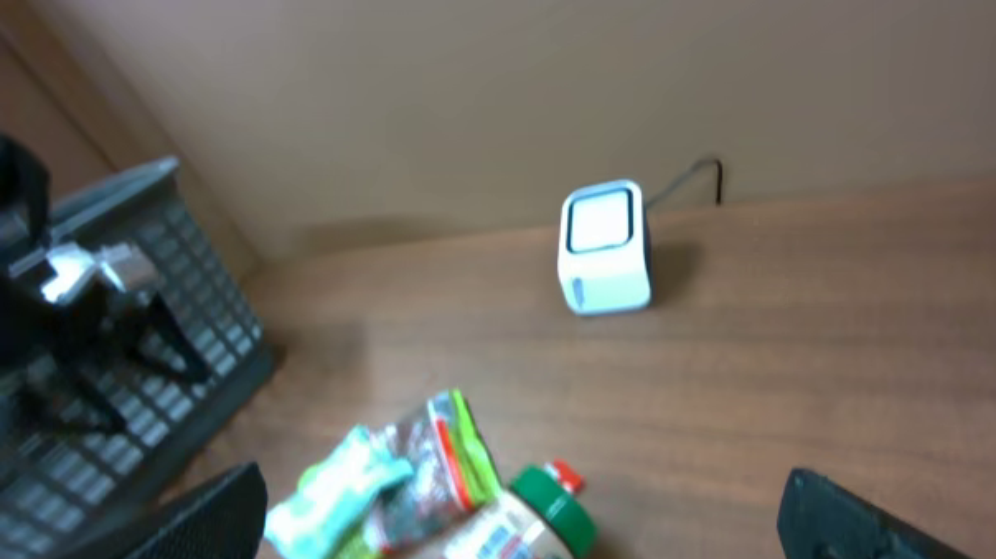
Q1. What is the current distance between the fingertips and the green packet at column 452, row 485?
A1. 35.5 centimeters

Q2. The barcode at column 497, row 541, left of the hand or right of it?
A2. Left

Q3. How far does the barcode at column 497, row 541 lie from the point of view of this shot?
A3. 32.3 centimeters

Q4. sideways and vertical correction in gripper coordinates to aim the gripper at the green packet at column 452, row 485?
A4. 5.7 centimeters to the left, 24.3 centimeters down

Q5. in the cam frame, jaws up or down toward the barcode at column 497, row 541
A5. Down

